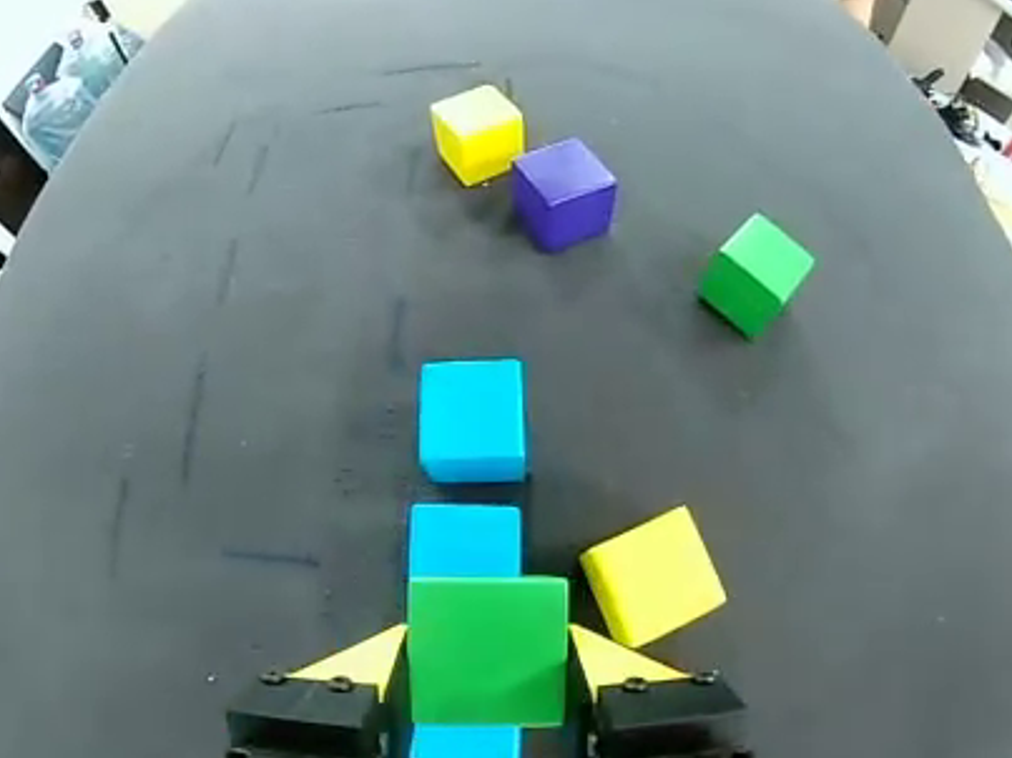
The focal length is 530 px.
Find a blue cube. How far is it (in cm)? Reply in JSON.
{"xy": [470, 397], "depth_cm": 15.4}
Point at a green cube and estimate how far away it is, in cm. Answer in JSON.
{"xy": [488, 636], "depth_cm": 9.8}
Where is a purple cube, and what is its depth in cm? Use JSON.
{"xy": [566, 194], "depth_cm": 17.8}
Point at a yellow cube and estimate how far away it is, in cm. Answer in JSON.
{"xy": [654, 583], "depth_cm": 13.5}
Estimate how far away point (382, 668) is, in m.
0.09
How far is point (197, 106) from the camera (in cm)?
26.4
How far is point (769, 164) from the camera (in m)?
0.22
